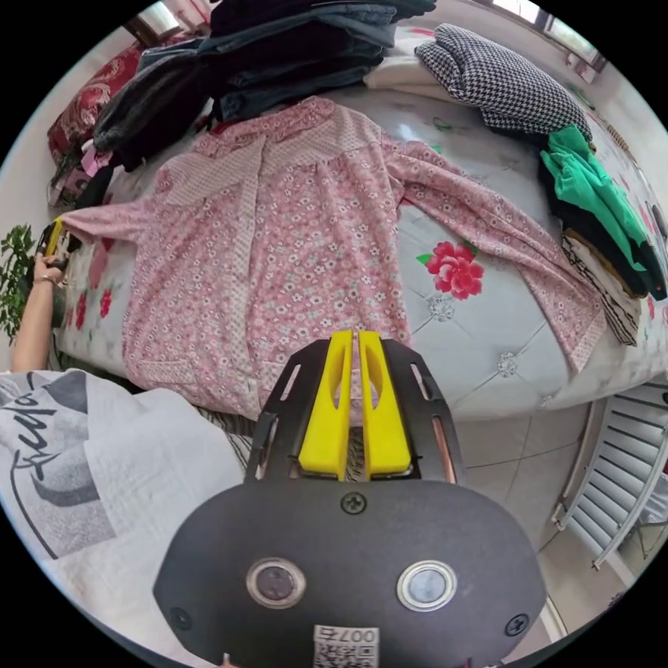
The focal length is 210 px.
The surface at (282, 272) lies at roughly 12 in from the camera.
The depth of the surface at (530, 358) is 10 in.
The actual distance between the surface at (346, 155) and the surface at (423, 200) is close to 6 in.
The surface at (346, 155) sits 11 in from the camera.
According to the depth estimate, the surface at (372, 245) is 12 in from the camera.
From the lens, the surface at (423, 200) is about 11 in away.
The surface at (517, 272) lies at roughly 10 in from the camera.
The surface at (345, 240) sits 11 in from the camera.
